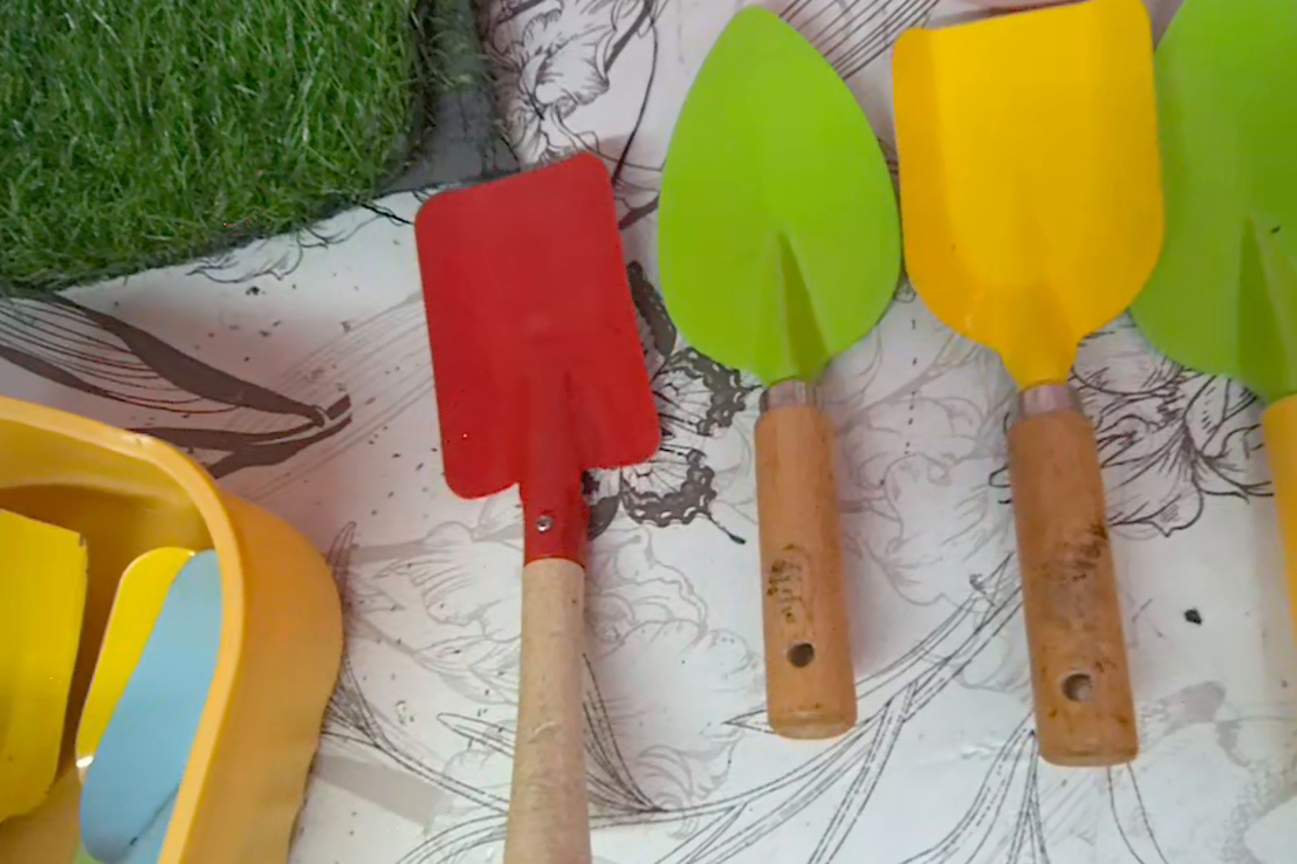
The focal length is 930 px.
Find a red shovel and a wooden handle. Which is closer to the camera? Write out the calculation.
Red shovel: pixel (529, 306), depth ≈ 27.9 cm
Wooden handle: pixel (1070, 591), depth ≈ 21.7 cm
Comparison: 21.7 < 27.9
Answer: wooden handle
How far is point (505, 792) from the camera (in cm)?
26.5
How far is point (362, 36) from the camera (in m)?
0.296
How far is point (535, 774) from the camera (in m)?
0.227
